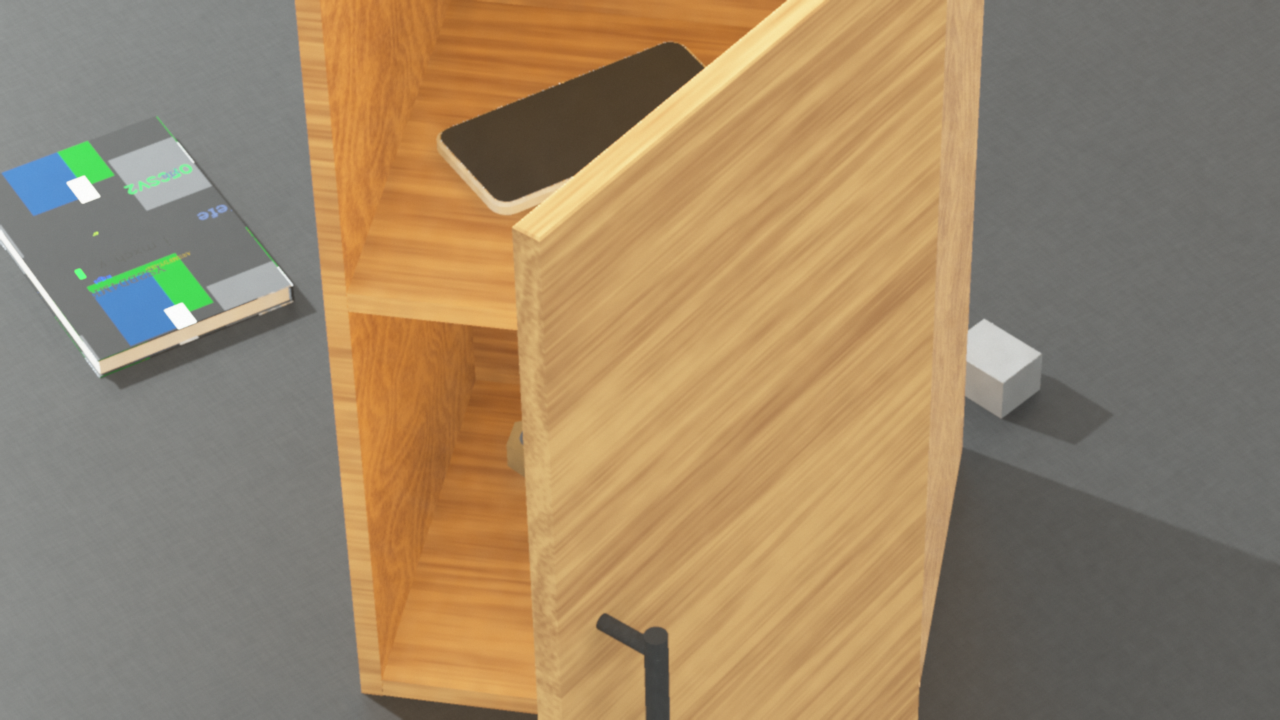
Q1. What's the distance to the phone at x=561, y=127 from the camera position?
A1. about 2.04 m

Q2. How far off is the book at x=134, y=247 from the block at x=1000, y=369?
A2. about 0.52 m

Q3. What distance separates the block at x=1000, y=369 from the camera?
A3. about 2.30 m

